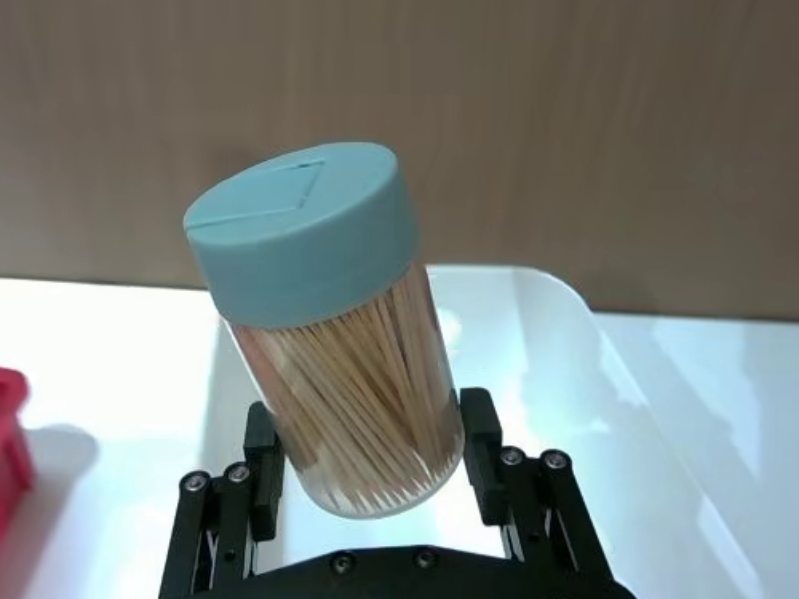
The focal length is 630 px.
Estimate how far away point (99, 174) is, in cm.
45.8
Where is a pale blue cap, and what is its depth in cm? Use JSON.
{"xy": [301, 237], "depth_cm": 11.0}
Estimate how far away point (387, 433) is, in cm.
13.0
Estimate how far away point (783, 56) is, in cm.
39.6
